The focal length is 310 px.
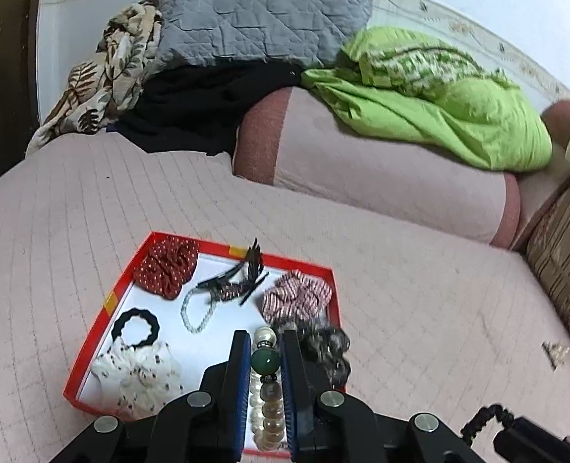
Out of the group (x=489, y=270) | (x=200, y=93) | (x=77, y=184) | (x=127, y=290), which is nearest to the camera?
(x=127, y=290)

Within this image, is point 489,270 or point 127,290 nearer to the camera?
point 127,290

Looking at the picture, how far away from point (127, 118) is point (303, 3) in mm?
543

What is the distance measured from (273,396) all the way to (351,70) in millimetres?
762

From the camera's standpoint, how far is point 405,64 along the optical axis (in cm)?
58.3

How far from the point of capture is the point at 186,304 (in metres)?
0.34

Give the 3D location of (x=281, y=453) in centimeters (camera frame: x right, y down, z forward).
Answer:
(0.0, 19.2, 21.5)

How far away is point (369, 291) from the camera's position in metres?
0.45

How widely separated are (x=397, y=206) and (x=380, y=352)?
1.390 feet

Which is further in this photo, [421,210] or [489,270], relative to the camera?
[421,210]

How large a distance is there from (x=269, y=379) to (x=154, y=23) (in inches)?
34.31

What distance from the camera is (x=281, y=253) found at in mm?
474

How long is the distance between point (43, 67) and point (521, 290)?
1.63 metres

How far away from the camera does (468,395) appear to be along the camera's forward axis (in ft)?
1.03

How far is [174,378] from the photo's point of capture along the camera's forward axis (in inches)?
9.44

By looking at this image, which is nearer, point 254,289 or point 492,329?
point 254,289

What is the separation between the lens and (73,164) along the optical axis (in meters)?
0.55

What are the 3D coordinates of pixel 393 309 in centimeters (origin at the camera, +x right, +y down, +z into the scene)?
(16.4, 11.3, 42.7)

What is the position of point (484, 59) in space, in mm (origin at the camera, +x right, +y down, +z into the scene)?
(628, -552, 687)

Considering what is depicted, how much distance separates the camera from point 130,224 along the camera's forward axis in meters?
0.44

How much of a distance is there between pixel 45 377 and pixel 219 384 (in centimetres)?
27.4

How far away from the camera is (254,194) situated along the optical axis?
615mm

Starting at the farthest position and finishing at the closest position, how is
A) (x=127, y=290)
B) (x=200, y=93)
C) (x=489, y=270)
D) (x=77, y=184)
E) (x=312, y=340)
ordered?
(x=200, y=93) → (x=489, y=270) → (x=77, y=184) → (x=127, y=290) → (x=312, y=340)
